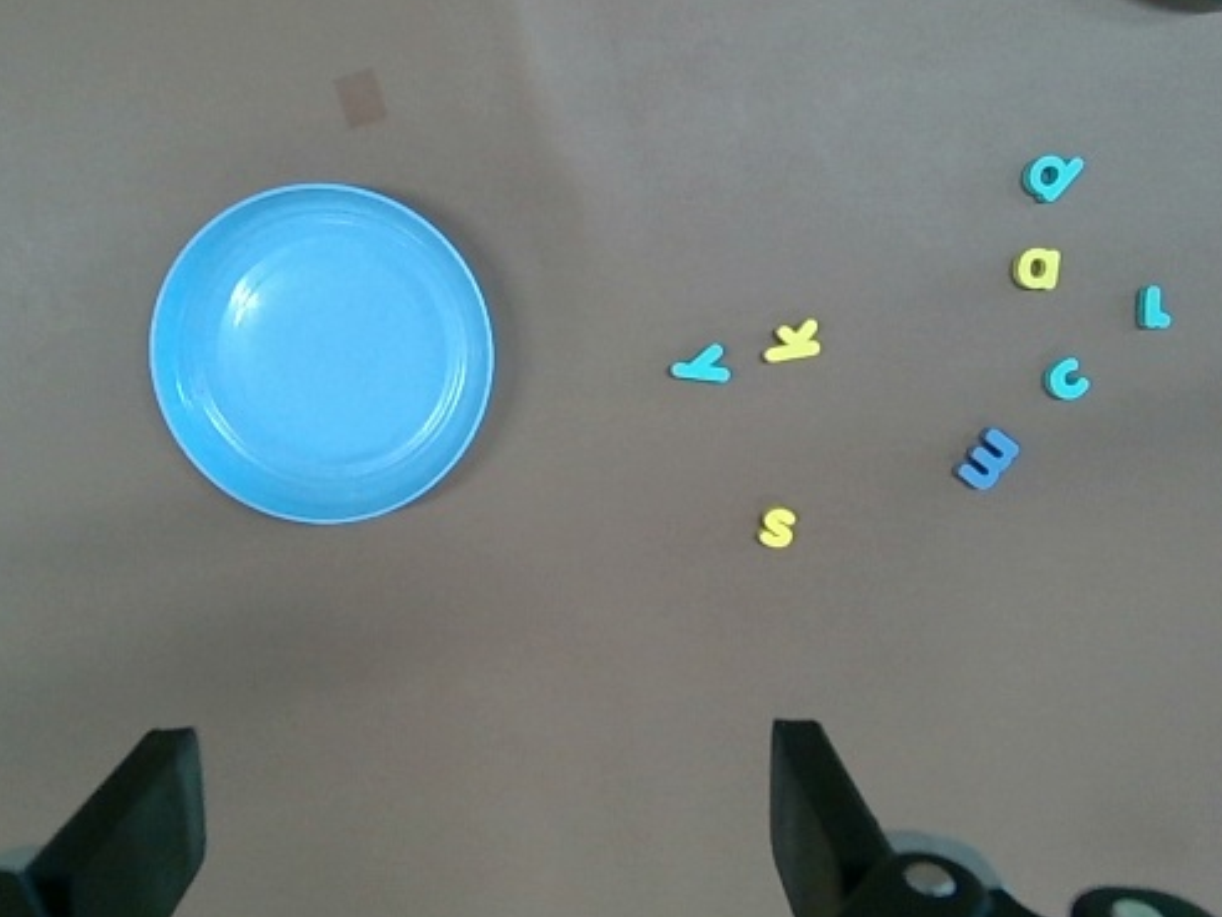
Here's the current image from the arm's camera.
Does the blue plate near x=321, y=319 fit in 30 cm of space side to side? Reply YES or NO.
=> YES
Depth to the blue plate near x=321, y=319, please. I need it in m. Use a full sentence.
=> Seen from the camera, the blue plate near x=321, y=319 lies at a depth of 0.575 m.
